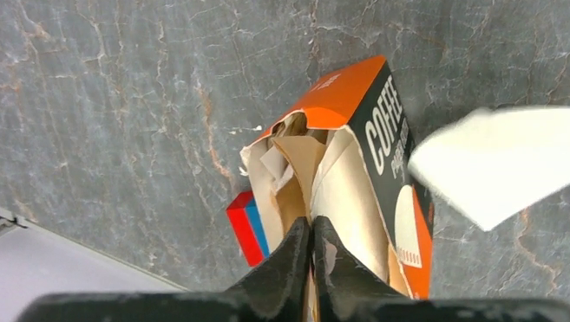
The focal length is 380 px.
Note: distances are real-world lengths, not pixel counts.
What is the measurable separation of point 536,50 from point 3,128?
1.648ft

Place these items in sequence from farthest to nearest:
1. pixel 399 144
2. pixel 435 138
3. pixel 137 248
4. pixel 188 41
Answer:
pixel 137 248, pixel 188 41, pixel 435 138, pixel 399 144

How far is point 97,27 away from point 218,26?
0.113 meters

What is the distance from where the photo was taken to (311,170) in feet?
0.533

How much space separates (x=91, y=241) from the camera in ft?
1.517

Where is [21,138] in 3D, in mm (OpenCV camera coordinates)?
(-279, -24, 423)

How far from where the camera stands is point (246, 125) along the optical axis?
0.325 meters

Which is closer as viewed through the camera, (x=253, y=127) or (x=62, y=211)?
(x=253, y=127)

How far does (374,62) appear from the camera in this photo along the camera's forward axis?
25.1cm

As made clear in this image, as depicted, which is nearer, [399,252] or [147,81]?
[399,252]

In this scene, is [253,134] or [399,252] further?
[253,134]

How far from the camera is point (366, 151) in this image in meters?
0.169

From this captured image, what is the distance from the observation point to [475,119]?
10.07 inches

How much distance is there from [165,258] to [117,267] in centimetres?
8.9

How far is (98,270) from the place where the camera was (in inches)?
20.62

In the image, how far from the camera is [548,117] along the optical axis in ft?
0.786

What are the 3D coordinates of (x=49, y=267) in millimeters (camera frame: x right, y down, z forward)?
(-312, 143, 518)

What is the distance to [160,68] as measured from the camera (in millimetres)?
329

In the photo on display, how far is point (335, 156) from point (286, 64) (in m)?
0.147

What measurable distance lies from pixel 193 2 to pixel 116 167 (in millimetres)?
191

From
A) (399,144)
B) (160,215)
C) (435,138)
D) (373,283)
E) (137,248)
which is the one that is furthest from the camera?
(137,248)

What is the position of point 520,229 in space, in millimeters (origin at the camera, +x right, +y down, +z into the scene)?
(188, 55, 282)

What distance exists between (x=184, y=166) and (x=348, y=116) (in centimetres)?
24.1
